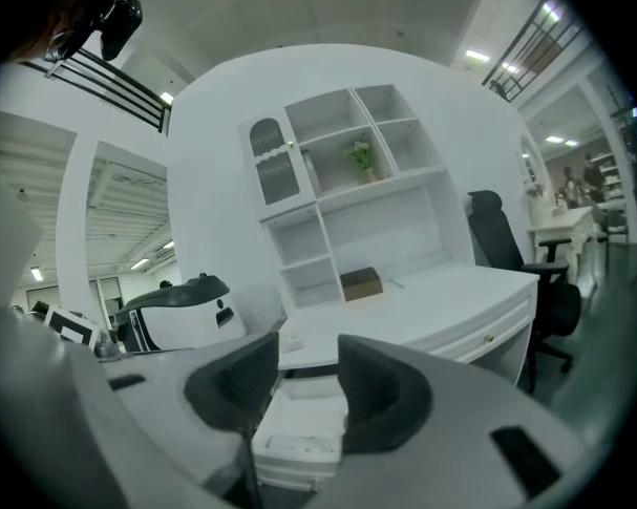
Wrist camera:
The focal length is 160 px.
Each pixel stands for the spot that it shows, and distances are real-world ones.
(1) Calculate the distance from the spot at pixel [211, 150] to the spot at pixel [423, 291]. Answer in a sentence.
Solution: The 3D distance between the spot at pixel [211, 150] and the spot at pixel [423, 291] comes to 169.6 cm.
(2) Estimate depth: the spot at pixel [211, 150]. Answer in a sentence.
Solution: The camera depth at the spot at pixel [211, 150] is 100.8 cm.
(3) How far apart, point to point, are the spot at pixel [288, 322] and the spot at pixel [362, 153]? Answer in a sentence.
Solution: The actual distance between the spot at pixel [288, 322] and the spot at pixel [362, 153] is close to 92.6 cm.
